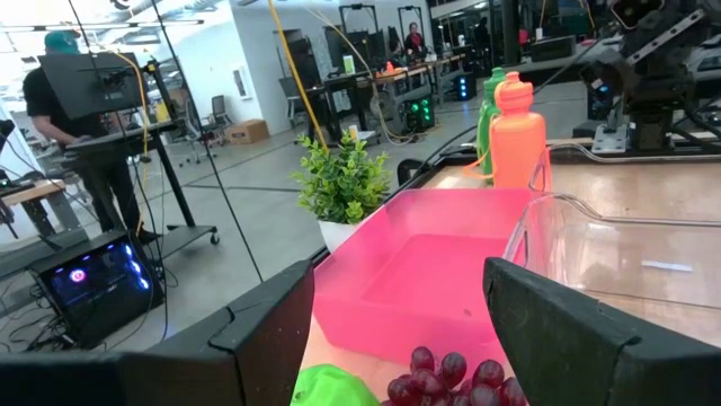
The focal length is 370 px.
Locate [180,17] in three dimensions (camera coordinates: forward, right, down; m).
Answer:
(5.253, -2.658, -2.753)

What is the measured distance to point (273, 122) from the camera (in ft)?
19.322

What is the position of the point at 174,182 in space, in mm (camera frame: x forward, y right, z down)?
(2707, -1413, -185)

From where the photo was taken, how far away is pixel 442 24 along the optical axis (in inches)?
193.04

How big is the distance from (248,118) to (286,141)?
0.994 m

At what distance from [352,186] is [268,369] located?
1.240 ft

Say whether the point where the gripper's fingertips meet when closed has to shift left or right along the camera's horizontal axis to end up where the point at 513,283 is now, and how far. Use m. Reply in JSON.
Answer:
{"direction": "right", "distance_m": 0.026}

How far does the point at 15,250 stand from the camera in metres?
1.941

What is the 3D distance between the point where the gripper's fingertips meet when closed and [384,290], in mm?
325

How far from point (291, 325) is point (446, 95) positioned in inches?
211.67

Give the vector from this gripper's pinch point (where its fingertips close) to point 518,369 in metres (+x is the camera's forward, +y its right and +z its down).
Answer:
(-0.023, 0.027, 0.020)

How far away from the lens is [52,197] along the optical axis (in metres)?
2.076

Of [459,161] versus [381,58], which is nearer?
[459,161]

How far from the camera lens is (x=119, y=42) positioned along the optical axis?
480.9 centimetres

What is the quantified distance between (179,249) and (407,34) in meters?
4.012

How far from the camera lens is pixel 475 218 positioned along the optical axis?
48.1 cm

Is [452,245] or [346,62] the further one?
[346,62]

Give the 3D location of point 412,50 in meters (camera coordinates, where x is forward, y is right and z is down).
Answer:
(4.751, 0.644, -2.046)

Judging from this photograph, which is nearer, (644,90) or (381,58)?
(644,90)

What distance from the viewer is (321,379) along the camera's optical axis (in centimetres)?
23.3

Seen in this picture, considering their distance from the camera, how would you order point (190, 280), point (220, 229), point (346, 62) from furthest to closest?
1. point (346, 62)
2. point (220, 229)
3. point (190, 280)

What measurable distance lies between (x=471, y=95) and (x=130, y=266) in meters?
4.449

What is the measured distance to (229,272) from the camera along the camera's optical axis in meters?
2.325

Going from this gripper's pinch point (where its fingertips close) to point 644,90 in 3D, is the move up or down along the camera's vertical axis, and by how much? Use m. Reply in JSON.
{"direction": "up", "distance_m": 0.200}

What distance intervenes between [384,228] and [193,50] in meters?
6.155

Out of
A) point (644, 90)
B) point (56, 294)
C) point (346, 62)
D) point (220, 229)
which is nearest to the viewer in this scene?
point (644, 90)

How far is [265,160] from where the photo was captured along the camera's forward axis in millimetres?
4858
